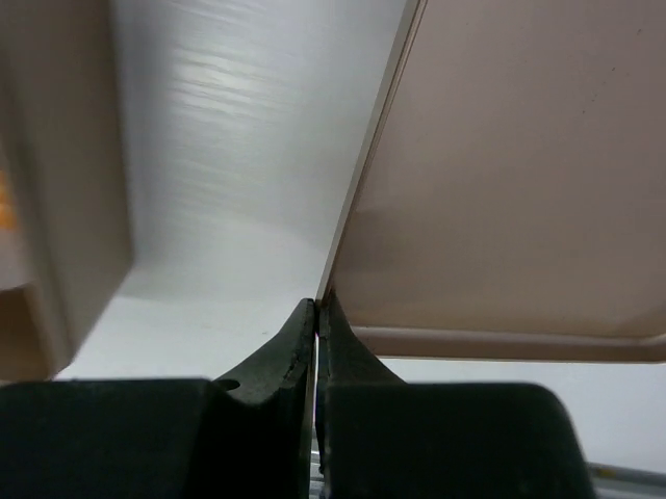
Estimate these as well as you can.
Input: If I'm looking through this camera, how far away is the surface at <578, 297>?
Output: 0.191 meters.
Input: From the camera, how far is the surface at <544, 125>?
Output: 0.135 meters.
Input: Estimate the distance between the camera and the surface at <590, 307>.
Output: 0.196 meters.
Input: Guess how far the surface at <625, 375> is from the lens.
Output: 0.240 meters.
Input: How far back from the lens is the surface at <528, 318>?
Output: 0.193 meters.
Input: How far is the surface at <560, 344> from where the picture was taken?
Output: 0.207 meters.
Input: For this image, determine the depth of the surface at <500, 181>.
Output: 0.139 meters.
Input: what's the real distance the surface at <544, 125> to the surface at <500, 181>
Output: 0.023 meters.
